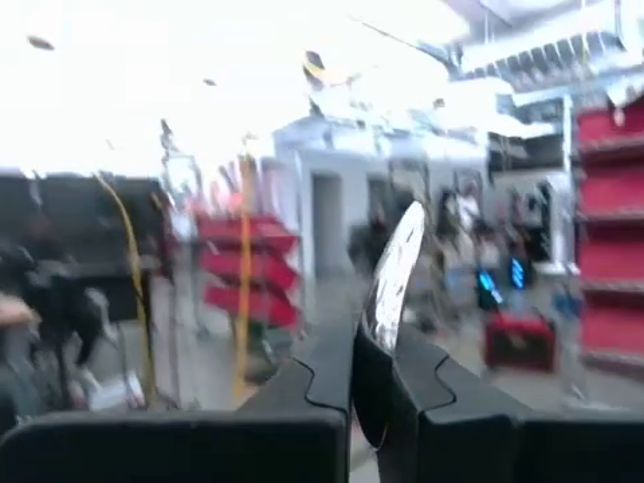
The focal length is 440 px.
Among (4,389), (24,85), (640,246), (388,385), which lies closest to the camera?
(388,385)

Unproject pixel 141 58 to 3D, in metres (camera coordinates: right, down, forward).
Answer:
(-1.365, -1.385, 3.282)

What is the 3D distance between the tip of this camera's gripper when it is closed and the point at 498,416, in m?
0.067

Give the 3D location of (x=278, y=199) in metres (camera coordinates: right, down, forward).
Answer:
(-0.379, -0.366, 3.785)

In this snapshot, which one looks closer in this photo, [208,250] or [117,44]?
[117,44]

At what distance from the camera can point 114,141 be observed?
10.331ft

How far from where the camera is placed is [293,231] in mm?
3559

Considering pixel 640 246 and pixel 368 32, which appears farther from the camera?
pixel 368 32

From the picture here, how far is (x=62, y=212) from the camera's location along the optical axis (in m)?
2.213

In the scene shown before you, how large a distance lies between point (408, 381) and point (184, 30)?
3906mm

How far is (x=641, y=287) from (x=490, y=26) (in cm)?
284.9

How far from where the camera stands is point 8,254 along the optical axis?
219.3cm

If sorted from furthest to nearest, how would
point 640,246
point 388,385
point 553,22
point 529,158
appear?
point 529,158
point 553,22
point 640,246
point 388,385

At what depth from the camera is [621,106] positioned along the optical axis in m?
2.028

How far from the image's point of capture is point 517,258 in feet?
15.824

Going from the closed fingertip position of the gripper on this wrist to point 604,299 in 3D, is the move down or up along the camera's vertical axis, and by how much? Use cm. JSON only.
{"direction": "down", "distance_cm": 28.8}

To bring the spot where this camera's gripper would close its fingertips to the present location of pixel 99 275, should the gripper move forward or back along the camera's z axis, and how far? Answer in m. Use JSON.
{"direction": "forward", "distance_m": 2.201}

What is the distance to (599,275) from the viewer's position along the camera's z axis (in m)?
2.250

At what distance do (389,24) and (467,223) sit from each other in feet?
7.447

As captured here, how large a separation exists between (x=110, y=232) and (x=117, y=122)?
1.230 m

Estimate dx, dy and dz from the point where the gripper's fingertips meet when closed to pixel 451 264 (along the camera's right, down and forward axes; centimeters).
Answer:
(142.8, 24.1, 472.0)

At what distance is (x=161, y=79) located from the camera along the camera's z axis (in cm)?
339.1

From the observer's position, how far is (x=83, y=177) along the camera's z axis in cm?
225.0

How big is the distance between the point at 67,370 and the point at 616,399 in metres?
3.041

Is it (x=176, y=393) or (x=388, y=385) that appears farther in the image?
(x=176, y=393)

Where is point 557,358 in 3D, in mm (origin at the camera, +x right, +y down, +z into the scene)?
(1615, 806, 2951)

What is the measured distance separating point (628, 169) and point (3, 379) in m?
3.047
